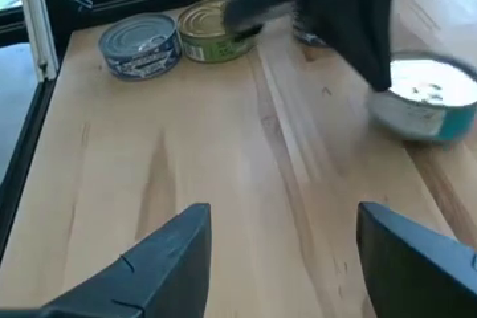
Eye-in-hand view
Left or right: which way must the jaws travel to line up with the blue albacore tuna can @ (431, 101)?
It's right for the blue albacore tuna can @ (431, 101).
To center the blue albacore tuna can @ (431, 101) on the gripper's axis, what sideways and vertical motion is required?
To center the blue albacore tuna can @ (431, 101) on the tool axis, the gripper moves 119 mm to the right and 23 mm down.
